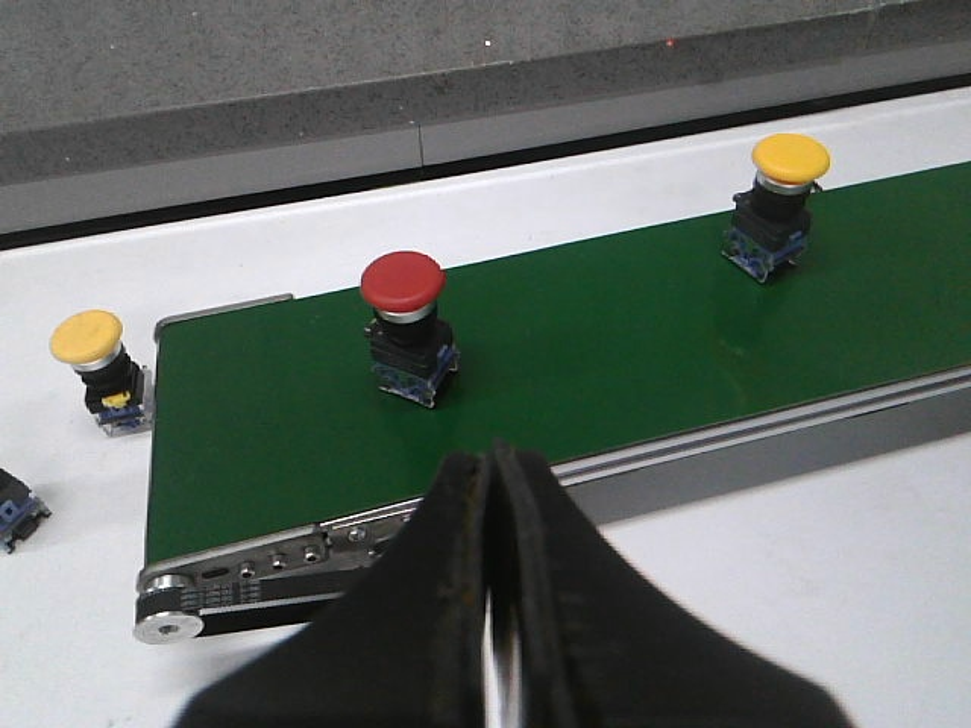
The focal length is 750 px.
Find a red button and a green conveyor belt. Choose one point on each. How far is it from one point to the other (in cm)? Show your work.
Red button: pixel (402, 281), depth: about 32.9 cm
Green conveyor belt: pixel (612, 342), depth: about 40.4 cm
Difference across the image: about 10.8 cm
Depth difference = 40.4 - 32.9 = 7.5 cm
Straight-line distance = sqrt(difference across the image^2 + depth difference^2) = sqrt(10.8^2 + 7.5^2) = 13.1 cm
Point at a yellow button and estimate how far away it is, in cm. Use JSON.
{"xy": [786, 158], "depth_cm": 39.0}
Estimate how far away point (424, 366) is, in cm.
35.5
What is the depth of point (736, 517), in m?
0.409
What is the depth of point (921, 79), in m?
0.668
